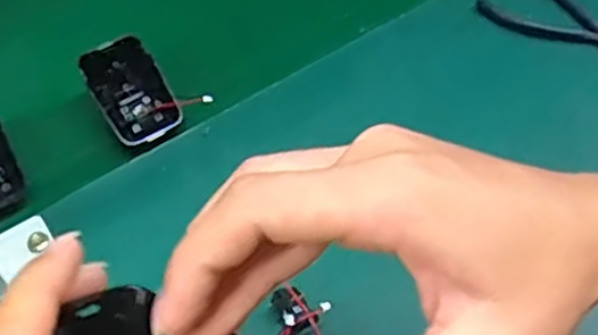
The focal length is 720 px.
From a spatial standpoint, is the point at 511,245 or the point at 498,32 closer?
the point at 511,245

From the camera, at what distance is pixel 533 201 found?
21.2 centimetres

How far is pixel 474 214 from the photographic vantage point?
19.9cm

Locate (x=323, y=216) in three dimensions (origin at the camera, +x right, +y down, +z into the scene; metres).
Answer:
(0.007, 0.013, 0.195)

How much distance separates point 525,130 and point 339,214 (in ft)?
1.38

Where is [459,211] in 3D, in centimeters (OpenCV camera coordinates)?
(4.5, 1.2, 19.8)

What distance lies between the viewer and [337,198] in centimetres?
19.4

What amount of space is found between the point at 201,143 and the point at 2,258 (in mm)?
136

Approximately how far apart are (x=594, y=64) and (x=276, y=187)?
1.397 ft

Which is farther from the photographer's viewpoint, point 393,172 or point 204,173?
point 204,173

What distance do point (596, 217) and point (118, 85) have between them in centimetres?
36.2

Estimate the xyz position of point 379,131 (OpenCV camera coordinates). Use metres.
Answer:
(0.024, -0.011, 0.219)

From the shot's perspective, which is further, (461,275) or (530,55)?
(530,55)

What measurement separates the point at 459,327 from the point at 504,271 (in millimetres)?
20

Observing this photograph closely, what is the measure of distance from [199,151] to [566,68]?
29.0cm

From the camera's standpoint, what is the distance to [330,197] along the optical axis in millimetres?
195

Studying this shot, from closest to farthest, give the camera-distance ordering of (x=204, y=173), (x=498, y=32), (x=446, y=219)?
(x=446, y=219)
(x=204, y=173)
(x=498, y=32)

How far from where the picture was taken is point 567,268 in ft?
0.69

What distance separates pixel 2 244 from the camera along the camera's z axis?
0.45 metres

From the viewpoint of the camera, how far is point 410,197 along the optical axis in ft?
0.64

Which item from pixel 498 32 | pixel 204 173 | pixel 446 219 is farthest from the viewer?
pixel 498 32

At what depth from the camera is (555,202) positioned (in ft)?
0.71

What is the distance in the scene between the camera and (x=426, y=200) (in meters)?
0.20
